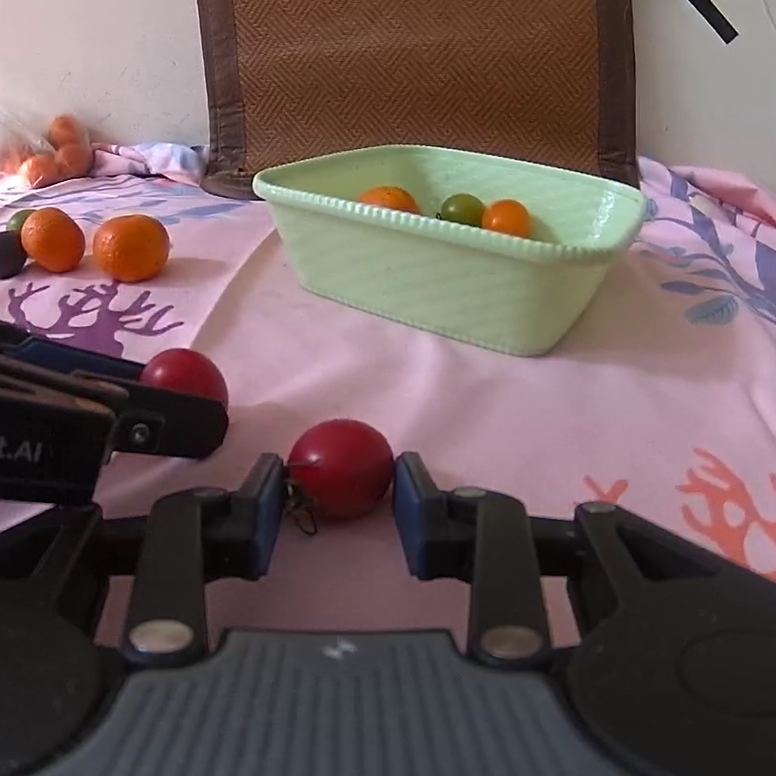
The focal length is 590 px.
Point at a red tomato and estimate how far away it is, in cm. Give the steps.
Location: (342, 461)
Opposite edges: (314, 426), (375, 506)
Size in pixels = sqrt((375 - 314)^2 + (506 - 426)^2) = 101 px
Physical size: about 2.5 cm
Depth = focal length * physical size / size in pixels = 590 * 2.5 / 101 = 14.6 cm
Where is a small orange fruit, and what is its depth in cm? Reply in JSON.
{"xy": [509, 217], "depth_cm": 32.6}
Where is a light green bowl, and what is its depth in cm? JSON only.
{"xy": [501, 293], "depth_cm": 21.6}
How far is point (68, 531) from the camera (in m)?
0.080
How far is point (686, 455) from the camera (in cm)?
17.5
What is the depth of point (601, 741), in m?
0.040
